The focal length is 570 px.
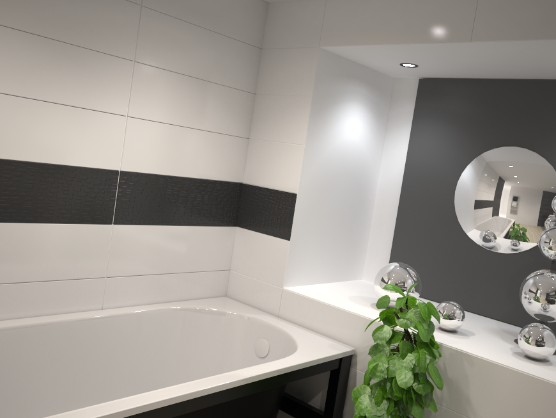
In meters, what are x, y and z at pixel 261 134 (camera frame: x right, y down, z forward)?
(-0.10, -0.46, 3.48)

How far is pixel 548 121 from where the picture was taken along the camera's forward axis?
3.16 m

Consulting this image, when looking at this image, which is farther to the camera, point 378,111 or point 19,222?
point 378,111

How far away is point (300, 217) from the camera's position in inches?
131

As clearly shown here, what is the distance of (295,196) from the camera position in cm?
328

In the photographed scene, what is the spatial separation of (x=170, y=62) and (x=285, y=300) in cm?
148

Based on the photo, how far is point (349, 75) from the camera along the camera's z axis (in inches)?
136

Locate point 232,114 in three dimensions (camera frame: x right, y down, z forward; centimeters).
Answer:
(-27, -57, 341)

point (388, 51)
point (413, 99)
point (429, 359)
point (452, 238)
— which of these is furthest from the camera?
point (413, 99)

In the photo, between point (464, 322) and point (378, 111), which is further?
point (378, 111)

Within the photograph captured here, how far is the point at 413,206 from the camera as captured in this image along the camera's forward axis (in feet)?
12.1

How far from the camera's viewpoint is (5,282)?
255 cm

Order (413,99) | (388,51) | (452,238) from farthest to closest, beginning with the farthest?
(413,99)
(452,238)
(388,51)

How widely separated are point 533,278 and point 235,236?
1.72 meters

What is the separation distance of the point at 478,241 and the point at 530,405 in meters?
1.18

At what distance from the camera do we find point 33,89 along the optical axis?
250 centimetres

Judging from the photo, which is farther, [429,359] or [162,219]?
[162,219]

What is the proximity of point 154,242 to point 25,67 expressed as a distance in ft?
3.71

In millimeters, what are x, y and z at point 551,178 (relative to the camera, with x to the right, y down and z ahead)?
(1503, -165, 3127)

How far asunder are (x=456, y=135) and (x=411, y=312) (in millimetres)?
1462

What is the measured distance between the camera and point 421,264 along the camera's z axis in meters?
3.64

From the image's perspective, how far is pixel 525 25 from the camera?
246cm

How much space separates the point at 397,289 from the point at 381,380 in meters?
0.44
